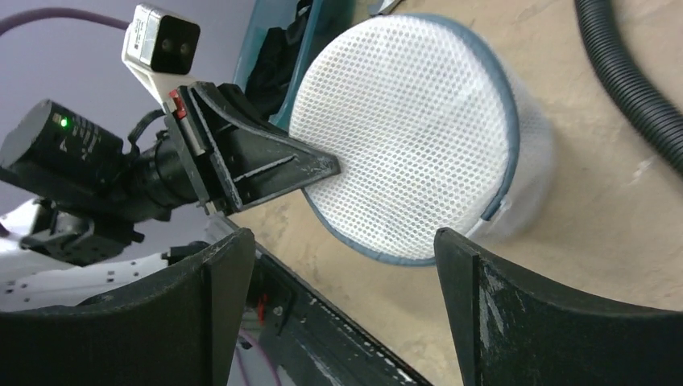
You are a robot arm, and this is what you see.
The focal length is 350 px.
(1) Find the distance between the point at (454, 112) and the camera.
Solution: 19.9 cm
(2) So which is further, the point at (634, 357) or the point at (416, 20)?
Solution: The point at (416, 20)
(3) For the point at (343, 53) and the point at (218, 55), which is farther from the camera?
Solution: The point at (218, 55)
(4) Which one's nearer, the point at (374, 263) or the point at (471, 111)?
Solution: The point at (471, 111)
